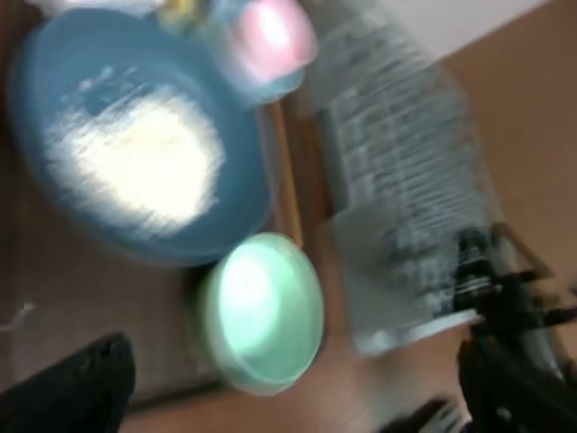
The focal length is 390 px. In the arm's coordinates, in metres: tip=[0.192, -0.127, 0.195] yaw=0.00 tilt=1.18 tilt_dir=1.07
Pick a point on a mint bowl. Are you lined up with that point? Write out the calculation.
Mint bowl: pixel (263, 309)
Where the gripper would land, going straight down: (14, 388)
Offset right in the image ≈ 0.181 m
Offset up in the image ≈ 0.080 m
Image right, in the arm's axes = (cos(yaw), sin(yaw)) = (cos(0.00), sin(0.00)) = (1.000, 0.000)
Image up, in the arm's axes = (-sin(yaw), cos(yaw)) = (0.000, 1.000)
Move = offset right * image right + offset up * image up = 0.181 * (1.000, 0.000) + 0.080 * (0.000, 1.000) = (0.181, 0.080) m
Goal = tip + move = (0.192, -0.127) + (0.181, 0.080) = (0.373, -0.047) m
Distance to move = sqrt(0.181^2 + 0.080^2) = 0.198 m
Lined up (within 0.02 m)? 0.198 >= 0.02, so no
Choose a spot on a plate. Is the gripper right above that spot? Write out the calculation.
Plate: pixel (41, 72)
Where the gripper would land, going straight down: (14, 388)
Offset right in the image ≈ -0.049 m (measured parallel to the ground, though from here the point appears right of the landing spot)
Offset up in the image ≈ 0.181 m
Image right, in the arm's axes = (cos(yaw), sin(yaw)) = (cos(0.00), sin(0.00)) = (1.000, 0.000)
Image up, in the arm's axes = (-sin(yaw), cos(yaw)) = (0.000, 1.000)
Move = offset right * image right + offset up * image up = -0.049 * (1.000, 0.000) + 0.181 * (0.000, 1.000) = (-0.049, 0.181) m
Goal = tip + move = (0.192, -0.127) + (-0.049, 0.181) = (0.143, 0.054) m
Distance to move = sqrt((-0.049)^2 + 0.181^2) = 0.188 m
Lined up (within 0.02 m)? 0.188 >= 0.02, so no
